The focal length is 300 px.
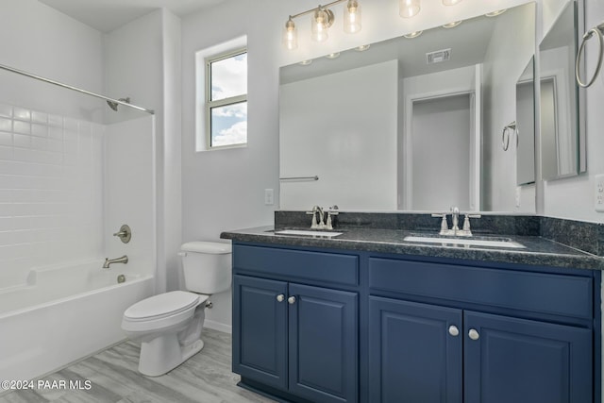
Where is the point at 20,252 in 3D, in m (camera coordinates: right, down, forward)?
(-2.22, 0.40, 2.35)

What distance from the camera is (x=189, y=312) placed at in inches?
75.7

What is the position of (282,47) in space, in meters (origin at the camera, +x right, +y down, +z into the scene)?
(-0.14, -1.13, 2.19)

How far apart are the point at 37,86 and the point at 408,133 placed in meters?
2.97

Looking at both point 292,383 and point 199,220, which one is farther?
point 199,220

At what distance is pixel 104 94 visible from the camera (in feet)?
9.89

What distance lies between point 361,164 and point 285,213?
639 mm

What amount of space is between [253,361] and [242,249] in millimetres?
609

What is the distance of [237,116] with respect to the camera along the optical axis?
8.37 ft

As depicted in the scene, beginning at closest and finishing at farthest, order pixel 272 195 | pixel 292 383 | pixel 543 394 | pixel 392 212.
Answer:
pixel 543 394
pixel 292 383
pixel 392 212
pixel 272 195

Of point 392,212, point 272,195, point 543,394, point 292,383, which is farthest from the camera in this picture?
point 272,195

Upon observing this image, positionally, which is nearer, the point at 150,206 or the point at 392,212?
the point at 392,212

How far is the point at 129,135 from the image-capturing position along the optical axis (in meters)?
2.76

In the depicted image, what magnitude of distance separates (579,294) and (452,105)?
1100 millimetres

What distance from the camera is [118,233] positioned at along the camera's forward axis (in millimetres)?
2748

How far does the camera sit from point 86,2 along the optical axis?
2.51m

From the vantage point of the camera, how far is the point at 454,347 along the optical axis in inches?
45.1

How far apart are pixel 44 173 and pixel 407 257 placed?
2948mm

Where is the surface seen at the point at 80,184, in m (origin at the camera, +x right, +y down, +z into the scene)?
(-2.05, -0.16, 2.77)

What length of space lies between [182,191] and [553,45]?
2.65m

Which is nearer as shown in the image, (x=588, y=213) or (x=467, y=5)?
(x=588, y=213)

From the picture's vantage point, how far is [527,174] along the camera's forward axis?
1.49 m

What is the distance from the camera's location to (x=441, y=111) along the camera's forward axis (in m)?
1.69
